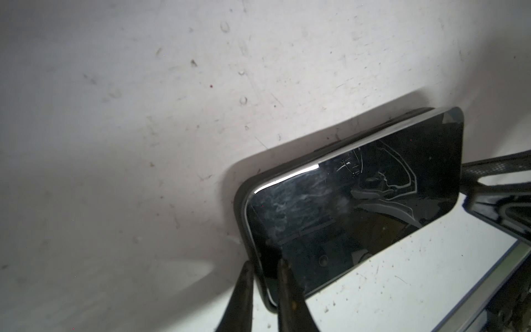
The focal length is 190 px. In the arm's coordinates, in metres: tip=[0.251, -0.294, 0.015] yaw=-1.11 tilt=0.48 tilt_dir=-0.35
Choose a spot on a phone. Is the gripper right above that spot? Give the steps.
Phone: pixel (329, 208)
Where the gripper would land: (262, 269)
Gap right in the picture ≈ 0.035 m
Gap up in the picture ≈ 0.027 m
Picture right, in the arm's axes = (cos(yaw), sin(yaw)) = (cos(-1.11), sin(-1.11)) = (0.445, -0.896)
Picture up, in the arm's axes = (-sin(yaw), cos(yaw)) = (0.896, 0.445)
Move = gap right × picture right + gap up × picture up = 0.035 × (0.445, -0.896) + 0.027 × (0.896, 0.445) = (0.040, -0.019) m
Target = tip + move = (0.251, -0.294) + (0.040, -0.019) = (0.291, -0.313) m
Distance to move = √(0.040² + (-0.019)²) = 0.044 m
Lined up (within 0.02 m)? 0.044 ≥ 0.02, so no
